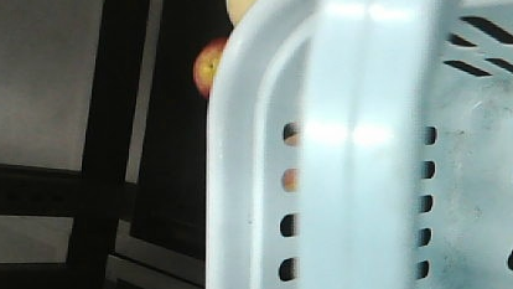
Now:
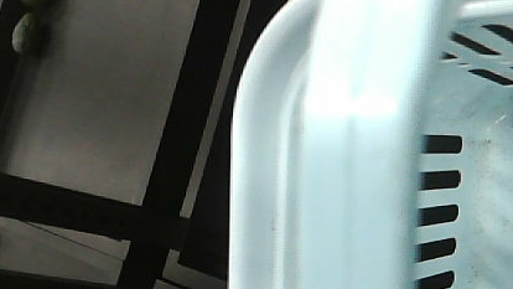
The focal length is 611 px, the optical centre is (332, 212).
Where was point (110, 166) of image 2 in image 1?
[42, 123]
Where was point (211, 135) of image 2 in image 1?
[150, 78]
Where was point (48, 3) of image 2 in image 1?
out of view
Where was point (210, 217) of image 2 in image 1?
[161, 179]
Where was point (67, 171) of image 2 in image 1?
out of view
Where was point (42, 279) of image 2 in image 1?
out of view
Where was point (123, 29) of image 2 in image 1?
out of view
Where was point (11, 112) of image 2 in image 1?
out of view
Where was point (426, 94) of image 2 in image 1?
moved
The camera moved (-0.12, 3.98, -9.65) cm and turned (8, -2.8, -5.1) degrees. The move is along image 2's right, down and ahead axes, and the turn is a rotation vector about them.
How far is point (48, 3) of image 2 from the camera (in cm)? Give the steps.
Match in image 1: out of view, so can't triangulate
Estimated depth ≈ 133.2 cm
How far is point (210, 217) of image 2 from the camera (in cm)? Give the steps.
Match in image 1: (161, 179)
Lens distortion: small
Without the rotation = (161, 179) rotated by (-8, 2.8, 5.1) degrees = (192, 251)
Disparity in y = 251 - 217 = 34 px
Pixels from centre = 251 - 212 = 39 px
Depth = (focal length * move down - pixels from centre * move ahead) / disparity = (611 * 3.98 - 39 * (-9.65)) / 34 = (2431.78 - (-376.35)) / 34 = 2808.13 / 34 = 82.6 cm
